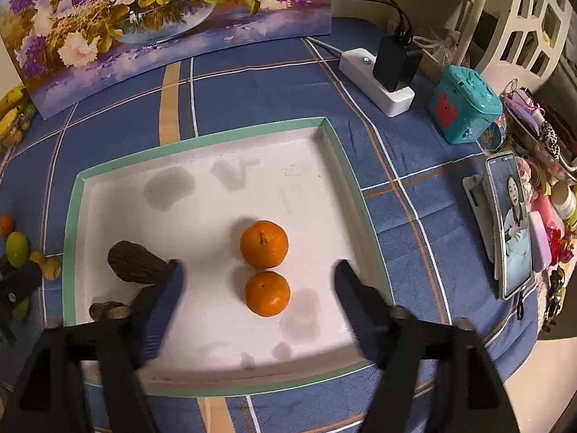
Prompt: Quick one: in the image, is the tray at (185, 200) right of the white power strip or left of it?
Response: Left

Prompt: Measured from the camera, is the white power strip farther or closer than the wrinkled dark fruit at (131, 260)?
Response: Farther

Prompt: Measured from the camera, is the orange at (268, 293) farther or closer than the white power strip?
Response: Closer

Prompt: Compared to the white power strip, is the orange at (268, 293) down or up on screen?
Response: Down

